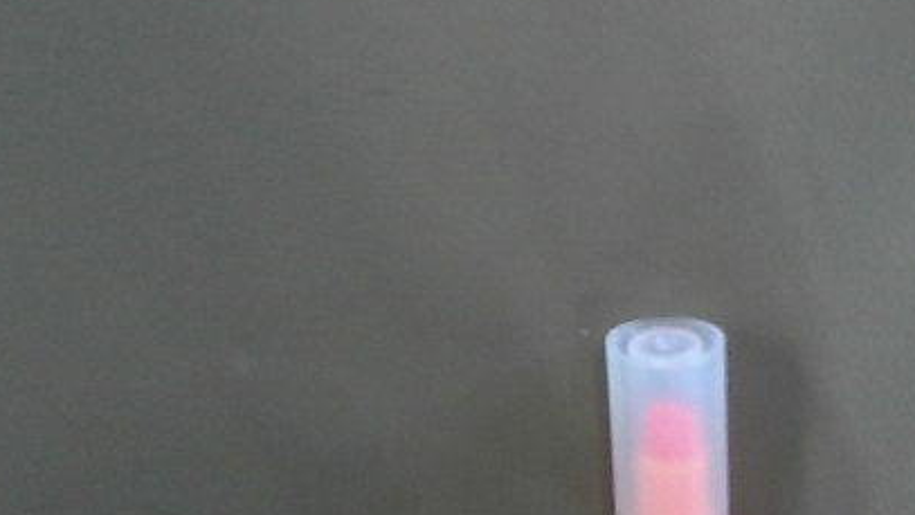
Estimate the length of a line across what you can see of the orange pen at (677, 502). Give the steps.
Actual size ≈ 1.5 cm
Edges: (615, 504), (728, 501)
Size in pixels = √((728 - 615)² + (504 - 501)²) = 113 px
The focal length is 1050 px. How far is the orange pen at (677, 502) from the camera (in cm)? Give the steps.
Distance = focal length × actual size / size in pixels = 1050 × 1.5 / 113 = 13.9 cm
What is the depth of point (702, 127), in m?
0.140
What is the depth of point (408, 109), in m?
0.141
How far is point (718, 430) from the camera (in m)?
0.141
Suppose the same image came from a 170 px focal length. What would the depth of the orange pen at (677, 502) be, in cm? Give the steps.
Distance = focal length × actual size / size in pixels = 170 × 1.5 / 113 = 2.3 cm
